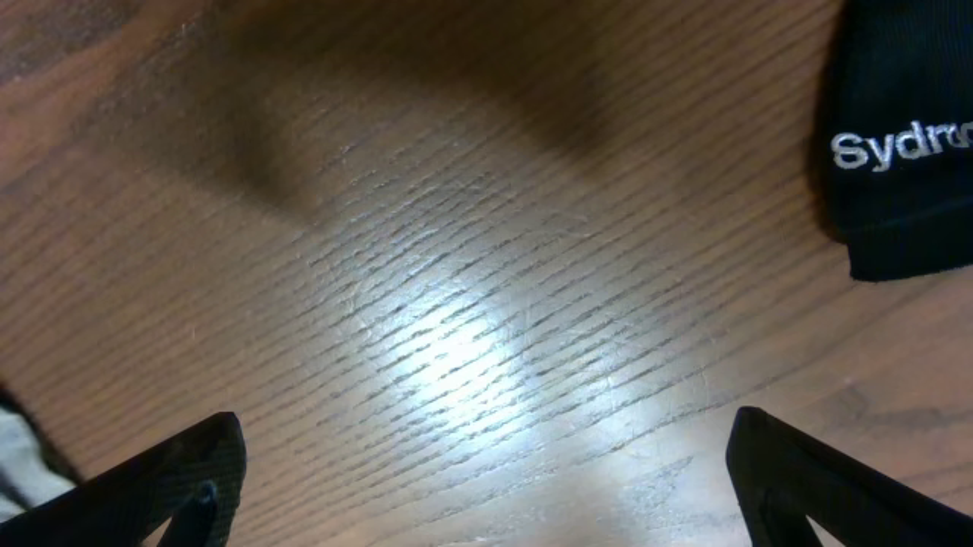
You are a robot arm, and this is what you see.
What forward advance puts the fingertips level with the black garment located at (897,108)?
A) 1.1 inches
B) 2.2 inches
B
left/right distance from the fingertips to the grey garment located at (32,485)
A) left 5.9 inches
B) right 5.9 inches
A
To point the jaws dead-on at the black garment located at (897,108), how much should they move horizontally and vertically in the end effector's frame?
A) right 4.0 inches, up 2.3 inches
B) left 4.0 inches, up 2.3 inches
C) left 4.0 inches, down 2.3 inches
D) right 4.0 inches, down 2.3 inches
A
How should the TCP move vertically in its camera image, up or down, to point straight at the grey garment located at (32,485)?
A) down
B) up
A
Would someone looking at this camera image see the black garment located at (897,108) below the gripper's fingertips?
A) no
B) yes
A
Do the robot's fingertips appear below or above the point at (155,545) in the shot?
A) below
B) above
B
